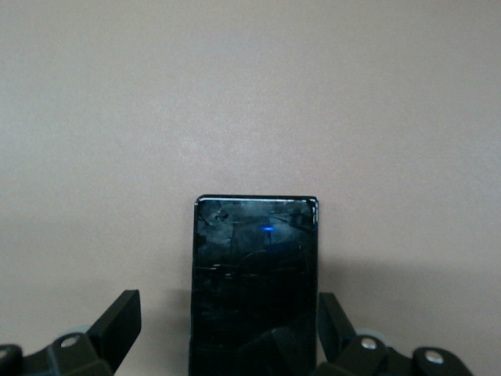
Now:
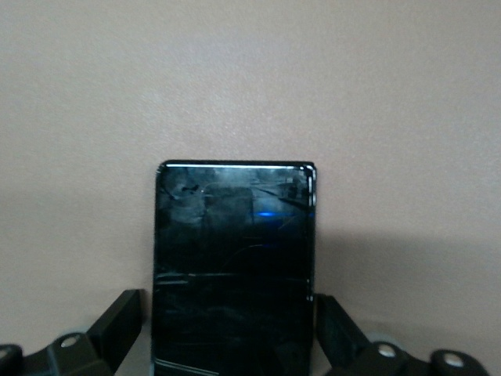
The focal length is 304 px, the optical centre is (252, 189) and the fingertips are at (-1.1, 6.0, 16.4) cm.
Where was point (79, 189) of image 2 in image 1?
[130, 216]
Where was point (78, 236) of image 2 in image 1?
[128, 253]
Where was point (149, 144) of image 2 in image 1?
[187, 181]
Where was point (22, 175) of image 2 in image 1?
[84, 205]
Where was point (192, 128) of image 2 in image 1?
[221, 168]
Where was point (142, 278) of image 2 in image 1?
[181, 287]
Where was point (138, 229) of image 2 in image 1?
[177, 248]
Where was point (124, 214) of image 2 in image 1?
[166, 236]
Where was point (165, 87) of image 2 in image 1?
[200, 137]
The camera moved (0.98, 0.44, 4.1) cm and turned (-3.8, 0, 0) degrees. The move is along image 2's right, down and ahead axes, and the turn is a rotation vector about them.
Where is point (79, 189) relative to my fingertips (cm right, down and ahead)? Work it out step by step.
In image 1: (130, 216)
Lens distortion: small
Corrected for the turn = (130, 216) rotated by (3.8, 0, 0) degrees = (130, 196)
Parallax in x = 130 - 79 = 51 px
Pixels from centre = 130 - 252 = -122 px
Depth = (focal length * move right - pixels from centre * move ahead) / parallax = (304 * 0.98 - (-122) * 4.1) / 51 = (297.92 - (-500.2)) / 51 = 798.12 / 51 = 15.6 cm
Right of the camera = (x - centre x) * depth / focal length = (79 - 252) * 15.6 / 304 = -8.9 cm
Down from the camera = (y - centre y) * depth / focal length = (189 - 189) * 15.6 / 304 = 0.0 cm
From the fingertips = (right, down, depth) - fingertips = (-8.9, 0.0, 15.6) - (-1.1, 6.0, 16.4) = (-7.8, -6.0, -0.8) cm
Is that point where the fingertips would close? no
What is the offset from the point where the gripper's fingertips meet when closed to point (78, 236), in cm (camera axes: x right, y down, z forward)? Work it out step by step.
In image 1: (128, 253)
Lens distortion: small
Corrected for the turn = (128, 253) rotated by (3.8, 0, 0) degrees = (129, 232)
Parallax in x = 129 - 78 = 51 px
Pixels from centre = 129 - 252 = -123 px
Depth = (focal length * move right - pixels from centre * move ahead) / parallax = (304 * 0.98 - (-123) * 4.1) / 51 = (297.92 - (-504.3)) / 51 = 802.22 / 51 = 15.7 cm
Right of the camera = (x - centre x) * depth / focal length = (78 - 252) * 15.7 / 304 = -9.0 cm
Down from the camera = (y - centre y) * depth / focal length = (236 - 189) * 15.7 / 304 = 2.4 cm
From the fingertips = (right, down, depth) - fingertips = (-9.0, 2.4, 15.7) - (-1.1, 6.0, 16.4) = (-7.9, -3.6, -0.7) cm
Is that point where the fingertips would close? no
